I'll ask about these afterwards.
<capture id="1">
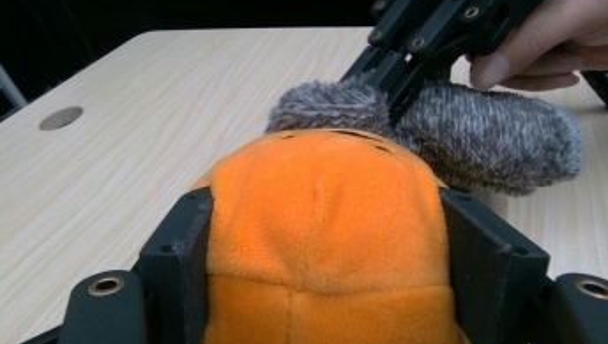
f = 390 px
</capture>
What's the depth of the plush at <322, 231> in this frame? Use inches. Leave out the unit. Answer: 3.2
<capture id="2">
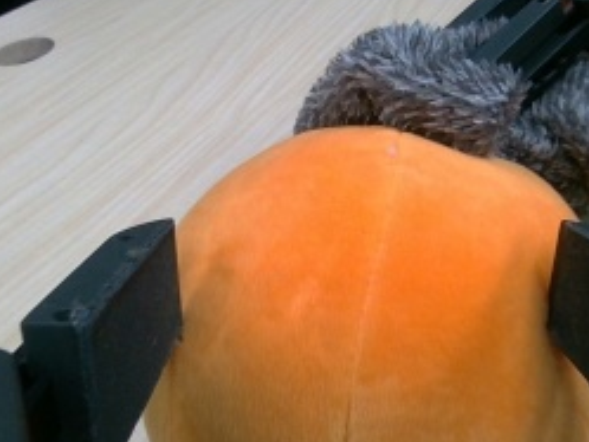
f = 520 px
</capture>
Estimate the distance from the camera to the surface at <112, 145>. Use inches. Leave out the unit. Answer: 12.4
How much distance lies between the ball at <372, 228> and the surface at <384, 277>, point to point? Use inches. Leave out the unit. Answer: 0.4
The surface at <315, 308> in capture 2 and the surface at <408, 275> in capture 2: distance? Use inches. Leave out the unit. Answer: 0.7
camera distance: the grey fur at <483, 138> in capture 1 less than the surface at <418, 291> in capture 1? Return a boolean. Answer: false
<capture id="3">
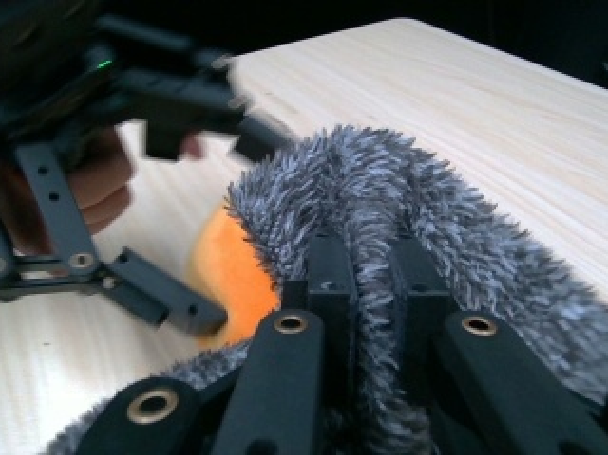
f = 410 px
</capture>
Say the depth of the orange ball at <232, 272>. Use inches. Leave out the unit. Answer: 4.7
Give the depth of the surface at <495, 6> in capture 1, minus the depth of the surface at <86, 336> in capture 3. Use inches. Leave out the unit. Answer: -3.0
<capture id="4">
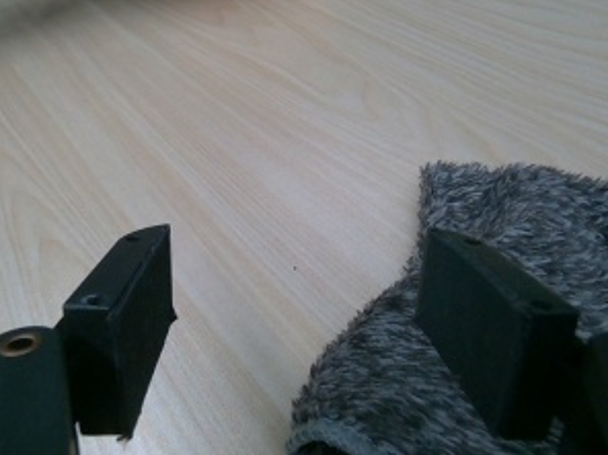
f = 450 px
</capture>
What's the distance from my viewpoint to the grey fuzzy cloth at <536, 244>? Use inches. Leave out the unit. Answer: 5.8
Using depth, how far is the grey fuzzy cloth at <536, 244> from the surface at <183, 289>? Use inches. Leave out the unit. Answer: 4.9
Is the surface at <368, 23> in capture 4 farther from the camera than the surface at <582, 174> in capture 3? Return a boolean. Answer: false
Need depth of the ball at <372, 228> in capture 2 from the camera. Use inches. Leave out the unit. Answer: 3.6
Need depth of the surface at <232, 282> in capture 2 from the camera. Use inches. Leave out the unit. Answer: 3.8
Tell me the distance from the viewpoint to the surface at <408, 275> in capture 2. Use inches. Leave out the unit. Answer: 3.5
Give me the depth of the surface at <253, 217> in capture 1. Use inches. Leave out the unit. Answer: 3.4
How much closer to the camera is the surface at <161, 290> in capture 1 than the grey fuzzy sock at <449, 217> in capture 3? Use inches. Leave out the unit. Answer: 1.3
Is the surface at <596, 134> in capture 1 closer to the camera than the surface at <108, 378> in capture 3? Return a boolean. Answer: false
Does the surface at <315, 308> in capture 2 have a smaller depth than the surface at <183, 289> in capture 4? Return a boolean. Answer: true
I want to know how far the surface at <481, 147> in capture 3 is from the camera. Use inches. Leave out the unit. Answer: 14.4
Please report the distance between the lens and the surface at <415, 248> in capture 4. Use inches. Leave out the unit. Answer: 6.6
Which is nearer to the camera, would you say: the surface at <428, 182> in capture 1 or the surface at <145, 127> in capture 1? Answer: surface at <428, 182> in capture 1
